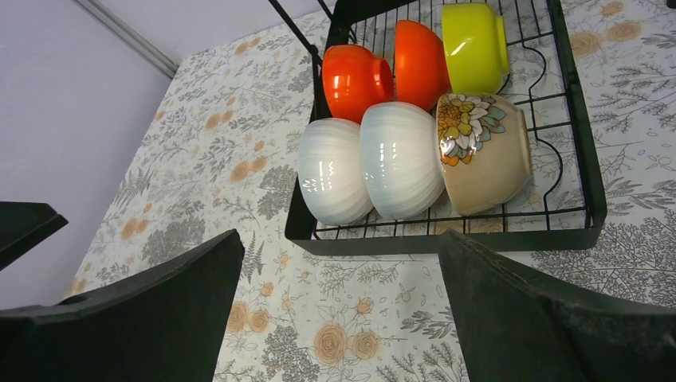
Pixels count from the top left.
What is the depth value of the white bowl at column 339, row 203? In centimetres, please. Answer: 33.4 centimetres
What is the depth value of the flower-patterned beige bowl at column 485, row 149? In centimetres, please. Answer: 26.4 centimetres
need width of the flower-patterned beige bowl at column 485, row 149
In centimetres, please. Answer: 6.7 centimetres
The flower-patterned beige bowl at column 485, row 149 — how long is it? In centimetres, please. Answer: 9.5 centimetres
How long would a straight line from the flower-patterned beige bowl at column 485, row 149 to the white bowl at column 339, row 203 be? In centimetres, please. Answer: 14.0 centimetres
